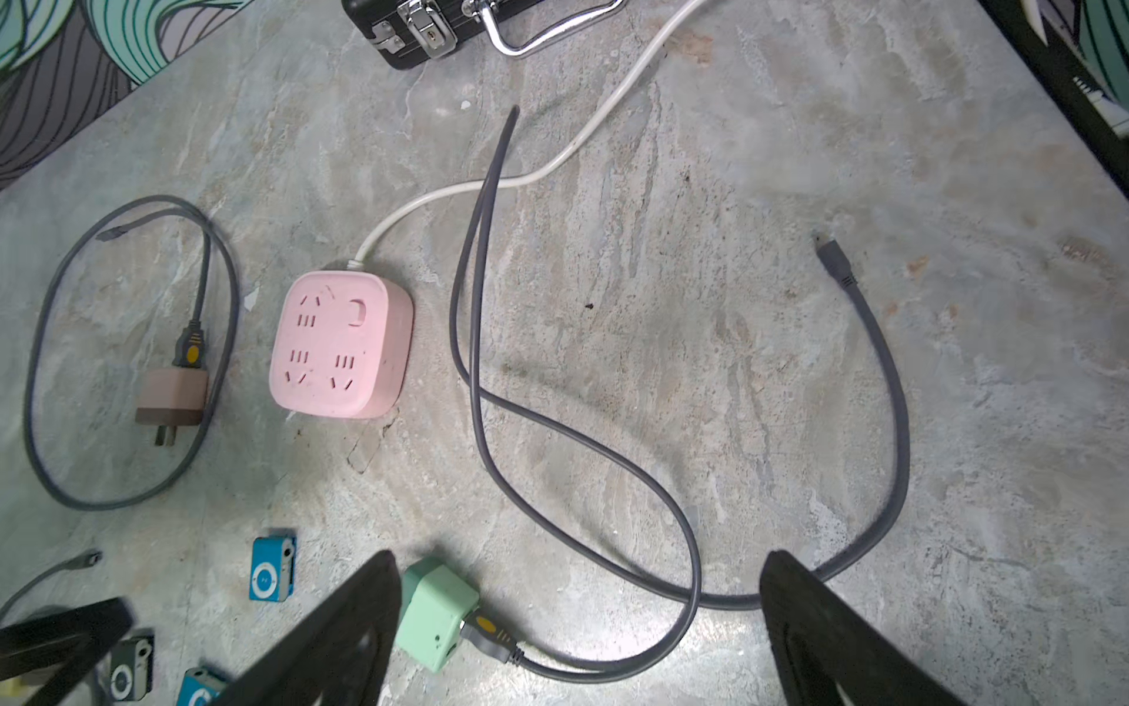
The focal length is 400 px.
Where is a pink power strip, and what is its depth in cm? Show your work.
Pixel: (338, 359)
Edge pixels: (276, 333), (407, 355)
Apparent size = √((407 - 276)² + (355 - 333)²) = 133 px
Actual size ≈ 10.2 cm
Depth = focal length × actual size / apparent size = 400 × 10.2 / 133 = 30.7 cm
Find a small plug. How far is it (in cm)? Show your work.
Pixel: (491, 638)
Edge pixels: (464, 619), (517, 658)
Apparent size = √((517 - 464)² + (658 - 619)²) = 66 px
Actual size ≈ 3.8 cm
Depth = focal length × actual size / apparent size = 400 × 3.8 / 66 = 23.0 cm
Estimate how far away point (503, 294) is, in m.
0.292
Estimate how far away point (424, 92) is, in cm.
34.4
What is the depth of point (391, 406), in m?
0.296
